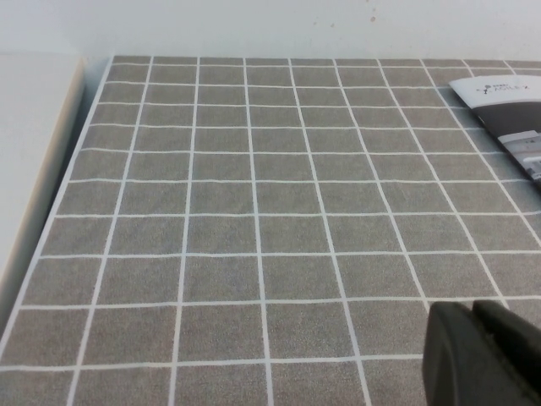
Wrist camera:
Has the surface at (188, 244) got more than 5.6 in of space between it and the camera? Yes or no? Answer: Yes.
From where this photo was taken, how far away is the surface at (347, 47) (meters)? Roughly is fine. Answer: Estimated at 0.59 m.
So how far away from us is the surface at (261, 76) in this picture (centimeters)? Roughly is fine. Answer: Maybe 56 cm.
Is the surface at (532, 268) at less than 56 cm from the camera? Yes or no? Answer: Yes.
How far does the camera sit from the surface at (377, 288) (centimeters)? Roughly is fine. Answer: It's roughly 33 cm from the lens.
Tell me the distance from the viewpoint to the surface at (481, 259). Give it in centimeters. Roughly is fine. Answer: Somewhere near 36 cm.
